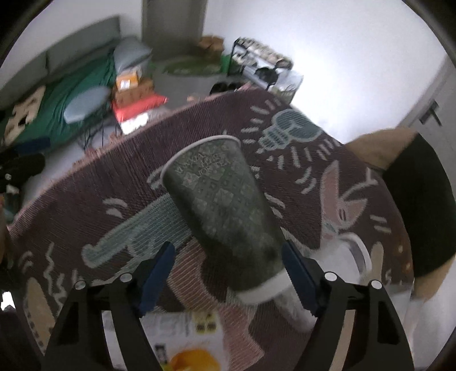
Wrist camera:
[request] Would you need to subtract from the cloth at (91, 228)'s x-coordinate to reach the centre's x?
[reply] No
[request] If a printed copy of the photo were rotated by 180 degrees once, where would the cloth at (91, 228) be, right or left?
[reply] Right
